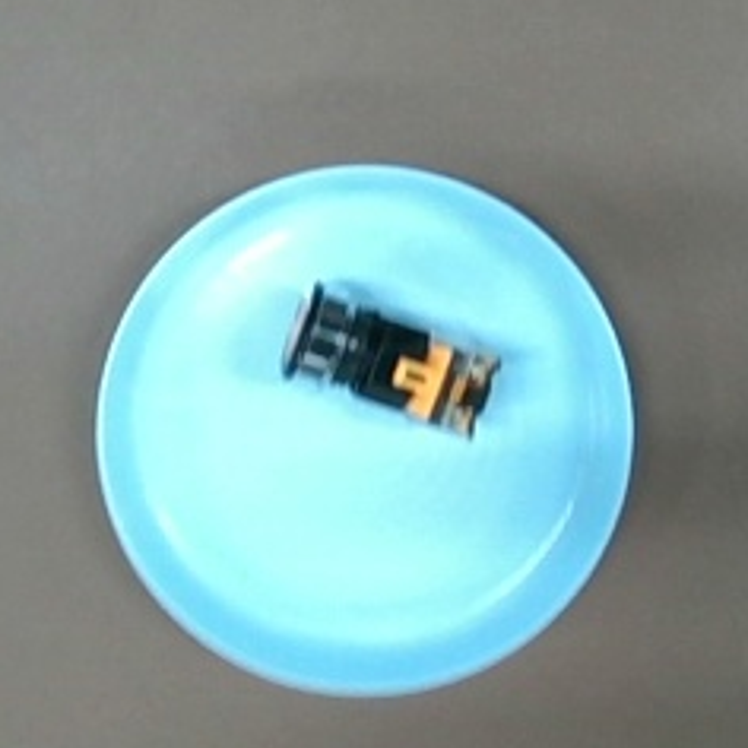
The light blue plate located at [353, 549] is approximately 18.5 cm in width.
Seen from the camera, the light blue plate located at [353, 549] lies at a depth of 44.5 cm.
